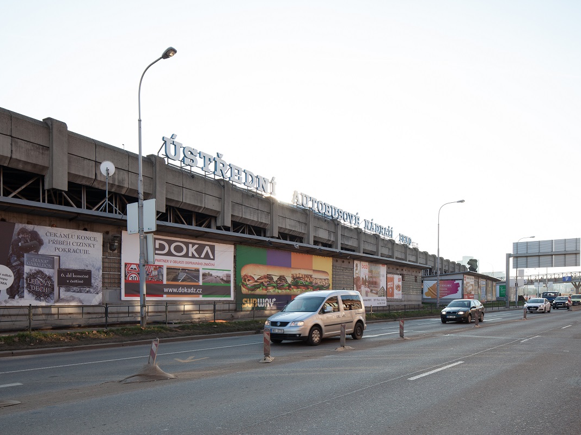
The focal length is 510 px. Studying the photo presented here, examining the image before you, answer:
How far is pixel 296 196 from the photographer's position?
4269 cm

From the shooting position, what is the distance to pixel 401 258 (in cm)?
6563

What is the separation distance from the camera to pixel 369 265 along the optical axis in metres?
50.2

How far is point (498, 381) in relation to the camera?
10.0m

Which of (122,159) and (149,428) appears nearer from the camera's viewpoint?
(149,428)

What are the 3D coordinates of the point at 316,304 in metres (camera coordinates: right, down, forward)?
(0.92, 3.09, 18.28)

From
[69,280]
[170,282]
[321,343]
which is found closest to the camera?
[321,343]

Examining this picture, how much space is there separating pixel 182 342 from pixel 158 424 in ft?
44.2

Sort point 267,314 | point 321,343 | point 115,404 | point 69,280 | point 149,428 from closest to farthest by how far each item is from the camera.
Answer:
point 149,428 < point 115,404 < point 321,343 < point 69,280 < point 267,314

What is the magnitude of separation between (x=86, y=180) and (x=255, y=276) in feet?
47.7

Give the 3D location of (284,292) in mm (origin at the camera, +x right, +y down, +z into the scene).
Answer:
(-438, 5611, 38526)

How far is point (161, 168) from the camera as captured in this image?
92.5 ft

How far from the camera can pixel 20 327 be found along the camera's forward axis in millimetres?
21118

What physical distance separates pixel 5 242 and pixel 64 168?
154 inches

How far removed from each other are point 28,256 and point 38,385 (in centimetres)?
1348

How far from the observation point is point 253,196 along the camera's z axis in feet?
119

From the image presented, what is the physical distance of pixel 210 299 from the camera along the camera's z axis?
3124 cm

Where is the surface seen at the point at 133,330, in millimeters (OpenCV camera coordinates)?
(-6283, 4557, 20803)

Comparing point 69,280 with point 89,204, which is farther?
point 89,204

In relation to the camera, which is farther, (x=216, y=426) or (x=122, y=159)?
(x=122, y=159)

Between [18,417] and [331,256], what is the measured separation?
125ft

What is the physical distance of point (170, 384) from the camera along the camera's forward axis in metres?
9.88

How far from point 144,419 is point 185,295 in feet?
75.0
